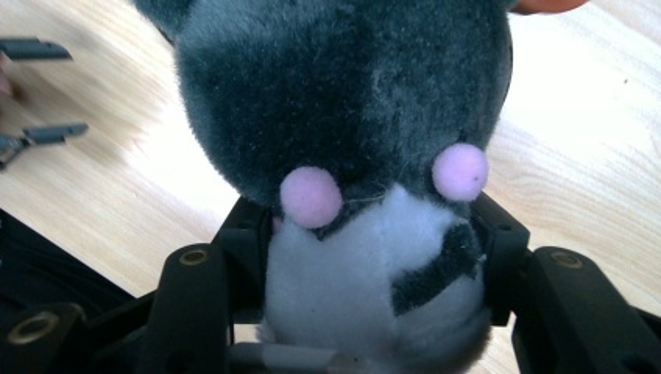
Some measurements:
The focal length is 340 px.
**please estimate depth for the spot at 554,184**
26.7 cm.

**please estimate depth for the spot at 643,190**
25.9 cm.

**please estimate depth for the spot at 150,42**
29.4 cm.

**please estimate depth for the spot at 431,155**
6.5 cm.

**please estimate depth for the spot at 111,172**
31.8 cm.

**please estimate depth for the spot at 586,203**
26.6 cm.

**From where this photo was taken, how far away is the spot at 600,158?**
25.9 cm.

**What's the length of the vector from the spot at 111,172 to the spot at 431,155?**
33.9 cm.

